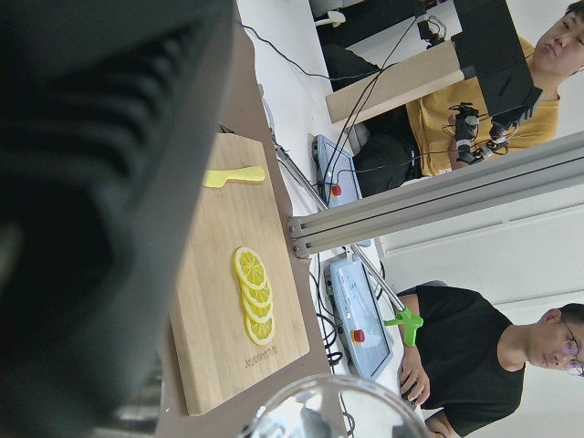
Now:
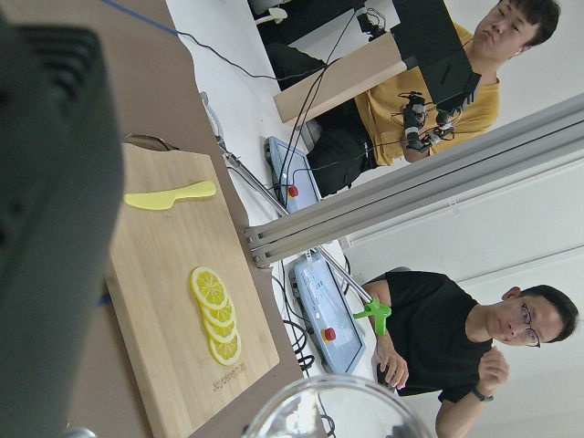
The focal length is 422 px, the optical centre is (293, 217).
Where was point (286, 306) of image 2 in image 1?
[318, 301]
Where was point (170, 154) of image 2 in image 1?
[225, 136]
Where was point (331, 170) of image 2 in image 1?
[375, 174]
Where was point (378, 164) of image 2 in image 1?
[423, 174]
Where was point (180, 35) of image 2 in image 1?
[244, 27]
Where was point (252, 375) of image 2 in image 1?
[282, 359]
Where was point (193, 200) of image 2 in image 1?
[243, 183]
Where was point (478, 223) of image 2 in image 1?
[522, 246]
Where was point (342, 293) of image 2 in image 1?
[375, 297]
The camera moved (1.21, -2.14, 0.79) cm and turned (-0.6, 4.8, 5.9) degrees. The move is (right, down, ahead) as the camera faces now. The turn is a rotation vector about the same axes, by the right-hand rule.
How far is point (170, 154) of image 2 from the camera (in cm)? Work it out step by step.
Match in image 1: (225, 136)
Lens distortion: small
Without the rotation = (225, 136) rotated by (0.6, -4.8, -5.9) degrees = (180, 139)
Parallax in y = 139 − 154 = -15 px
Pixels from centre = 139 − 217 = -78 px
Depth = (focal length × move down − pixels from centre × move ahead) / parallax = (422 × (-2.14) − (-78) × 0.79) / (-15) = (-903.08 − (-61.62)) / (-15) = -841.46 / (-15) = 56.1 cm
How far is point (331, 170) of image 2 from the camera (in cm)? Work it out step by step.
Match in image 1: (375, 174)
Lens distortion: small
Without the rotation = (375, 174) rotated by (0.6, -4.8, -5.9) degrees = (334, 164)
Parallax in y = 164 − 170 = -6 px, too small to triangulate
Depth ≈ 148.0 cm
